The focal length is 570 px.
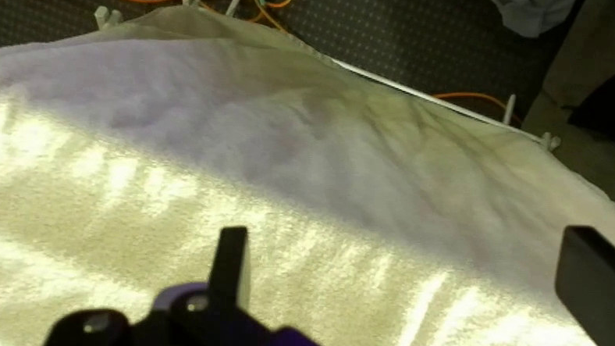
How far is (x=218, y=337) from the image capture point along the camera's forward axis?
0.10 metres

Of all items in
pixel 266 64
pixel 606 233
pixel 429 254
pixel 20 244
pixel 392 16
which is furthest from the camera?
pixel 392 16

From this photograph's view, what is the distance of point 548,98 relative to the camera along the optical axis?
1187mm

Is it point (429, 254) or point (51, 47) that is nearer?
point (429, 254)

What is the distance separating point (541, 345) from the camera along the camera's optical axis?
0.45 metres

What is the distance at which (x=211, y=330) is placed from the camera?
0.347ft

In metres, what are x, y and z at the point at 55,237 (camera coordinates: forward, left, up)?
(0.473, 0.210, -0.053)

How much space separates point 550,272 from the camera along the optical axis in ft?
1.57

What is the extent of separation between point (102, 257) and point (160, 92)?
162 millimetres

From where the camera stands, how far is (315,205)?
0.44 metres

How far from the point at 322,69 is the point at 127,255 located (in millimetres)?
451

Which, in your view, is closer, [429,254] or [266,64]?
[429,254]

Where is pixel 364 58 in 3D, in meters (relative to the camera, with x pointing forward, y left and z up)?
(1.388, -0.138, 0.276)

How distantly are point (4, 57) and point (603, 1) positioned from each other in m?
0.97

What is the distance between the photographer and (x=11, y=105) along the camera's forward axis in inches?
17.13

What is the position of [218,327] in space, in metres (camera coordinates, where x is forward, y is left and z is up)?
(0.107, 0.017, -0.029)

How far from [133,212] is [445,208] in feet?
0.90

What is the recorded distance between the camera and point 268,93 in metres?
0.66

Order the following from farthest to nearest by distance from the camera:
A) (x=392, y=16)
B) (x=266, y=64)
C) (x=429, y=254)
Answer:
(x=392, y=16), (x=266, y=64), (x=429, y=254)

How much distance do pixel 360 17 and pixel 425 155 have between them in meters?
0.78

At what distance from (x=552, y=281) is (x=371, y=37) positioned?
99.5cm

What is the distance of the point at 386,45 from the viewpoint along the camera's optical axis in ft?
4.51

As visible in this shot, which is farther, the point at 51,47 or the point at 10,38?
the point at 10,38
